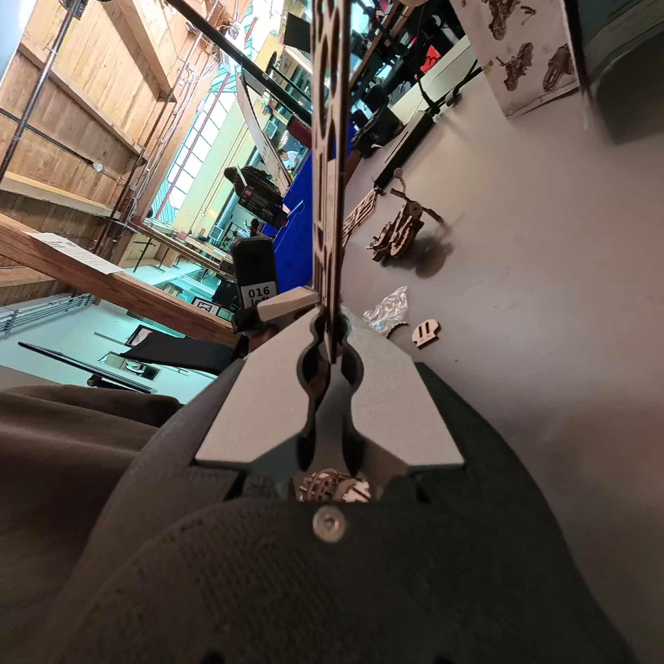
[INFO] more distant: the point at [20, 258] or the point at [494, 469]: the point at [20, 258]
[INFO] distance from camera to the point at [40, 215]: 372 cm
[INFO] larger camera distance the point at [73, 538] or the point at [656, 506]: the point at [73, 538]
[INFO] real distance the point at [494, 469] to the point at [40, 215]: 559 cm
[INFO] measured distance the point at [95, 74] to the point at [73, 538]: 545 cm
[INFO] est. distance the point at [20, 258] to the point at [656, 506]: 244 cm
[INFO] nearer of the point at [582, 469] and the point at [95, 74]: the point at [582, 469]
